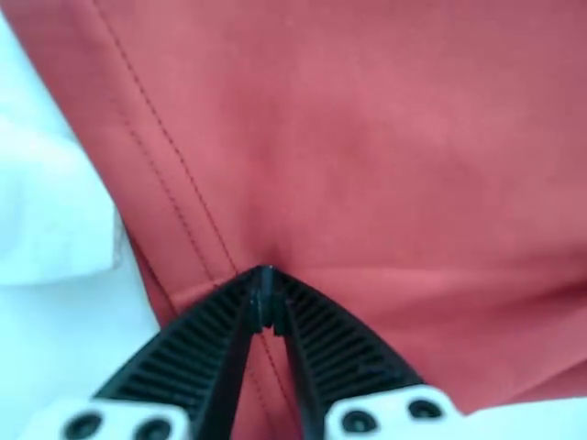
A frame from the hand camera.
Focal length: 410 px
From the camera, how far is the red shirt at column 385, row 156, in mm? 120mm
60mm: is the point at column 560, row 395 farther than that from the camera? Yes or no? Yes
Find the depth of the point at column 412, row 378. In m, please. 0.082m
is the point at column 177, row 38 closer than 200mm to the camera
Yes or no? Yes
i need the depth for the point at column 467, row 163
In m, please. 0.121m
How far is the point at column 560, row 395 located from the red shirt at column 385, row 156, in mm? 95mm
